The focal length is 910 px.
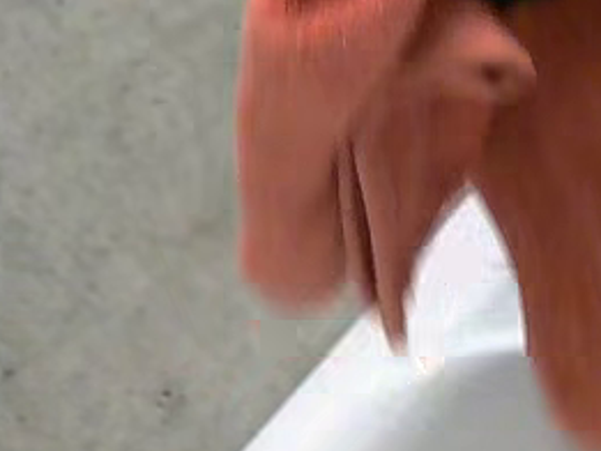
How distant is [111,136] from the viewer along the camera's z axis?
73.8 centimetres

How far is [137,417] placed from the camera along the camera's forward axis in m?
0.710

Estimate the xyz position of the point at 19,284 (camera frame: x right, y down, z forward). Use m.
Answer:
(-0.194, 0.040, 0.678)

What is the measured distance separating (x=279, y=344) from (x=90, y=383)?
0.167 metres

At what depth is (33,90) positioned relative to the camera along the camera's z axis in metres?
0.710

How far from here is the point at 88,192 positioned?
0.720m

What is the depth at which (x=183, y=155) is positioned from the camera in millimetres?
771

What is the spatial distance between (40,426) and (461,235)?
40.3 cm

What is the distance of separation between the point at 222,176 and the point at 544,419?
384 mm

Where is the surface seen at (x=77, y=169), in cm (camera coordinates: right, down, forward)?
(-16.6, -4.4, 71.7)

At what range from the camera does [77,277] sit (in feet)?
2.305

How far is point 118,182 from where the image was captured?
735 mm

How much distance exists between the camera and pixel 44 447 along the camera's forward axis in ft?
2.194

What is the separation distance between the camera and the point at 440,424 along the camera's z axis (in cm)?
57.5

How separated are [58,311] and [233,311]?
0.144m

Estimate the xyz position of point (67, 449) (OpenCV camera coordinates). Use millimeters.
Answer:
(-160, 157, 676)
